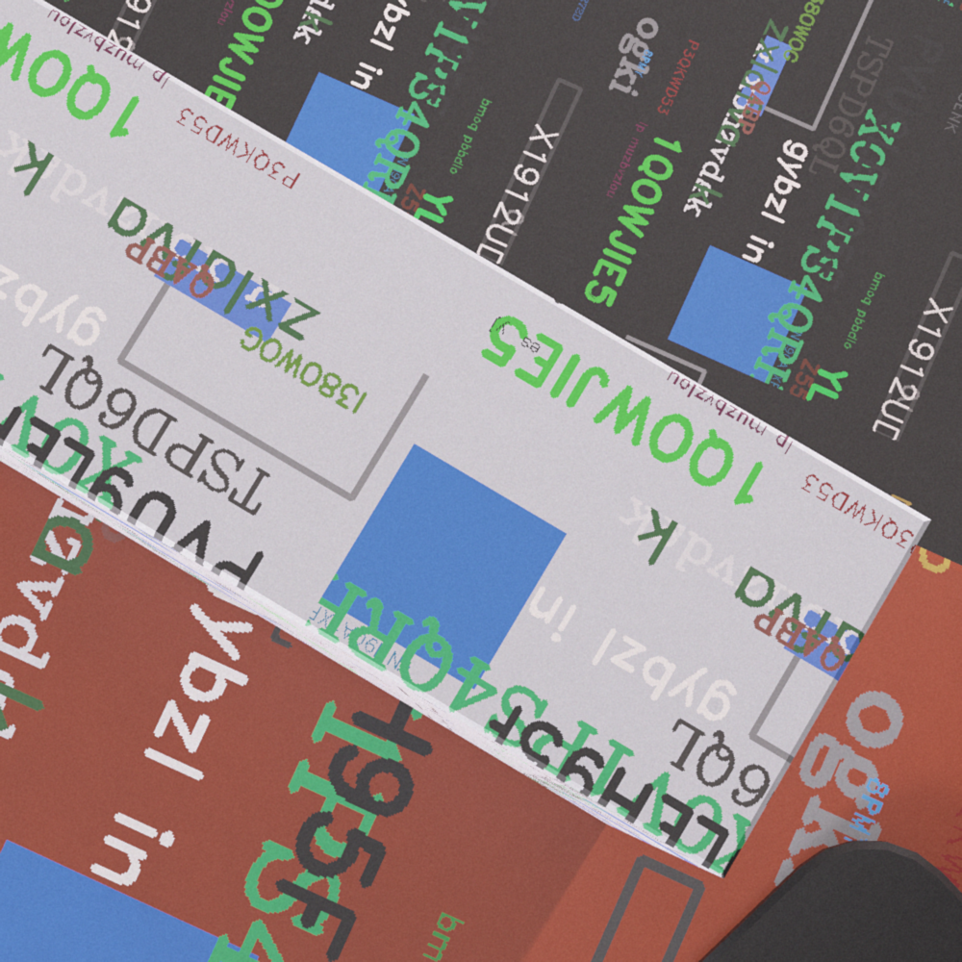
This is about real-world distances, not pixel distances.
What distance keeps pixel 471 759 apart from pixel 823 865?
9.4 cm

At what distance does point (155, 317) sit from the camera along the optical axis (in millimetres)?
331

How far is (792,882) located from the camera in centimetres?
61.5

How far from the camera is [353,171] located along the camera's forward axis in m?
1.355

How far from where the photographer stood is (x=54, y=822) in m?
0.626

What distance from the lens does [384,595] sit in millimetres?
327

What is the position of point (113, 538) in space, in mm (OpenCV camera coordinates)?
(-96, 15, 635)

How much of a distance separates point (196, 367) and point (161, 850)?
0.318 meters

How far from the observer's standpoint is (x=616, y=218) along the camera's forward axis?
1.351 metres

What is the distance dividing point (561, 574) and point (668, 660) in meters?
0.018

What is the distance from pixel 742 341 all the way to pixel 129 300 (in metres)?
1.031

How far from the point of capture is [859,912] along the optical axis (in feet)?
2.014

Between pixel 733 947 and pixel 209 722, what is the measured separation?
0.479 ft

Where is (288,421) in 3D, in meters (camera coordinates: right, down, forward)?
(-0.026, -0.008, 0.330)

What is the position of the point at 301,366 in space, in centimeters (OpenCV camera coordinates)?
(-2.4, -1.6, 33.0)

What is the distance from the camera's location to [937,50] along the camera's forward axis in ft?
4.470

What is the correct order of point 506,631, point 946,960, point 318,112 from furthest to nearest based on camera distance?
point 318,112
point 946,960
point 506,631

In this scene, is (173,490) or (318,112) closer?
(173,490)

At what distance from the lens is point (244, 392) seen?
0.330 meters

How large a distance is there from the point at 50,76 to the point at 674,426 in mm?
99

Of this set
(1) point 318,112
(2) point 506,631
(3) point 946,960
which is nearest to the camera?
(2) point 506,631

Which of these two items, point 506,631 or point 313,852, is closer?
point 506,631
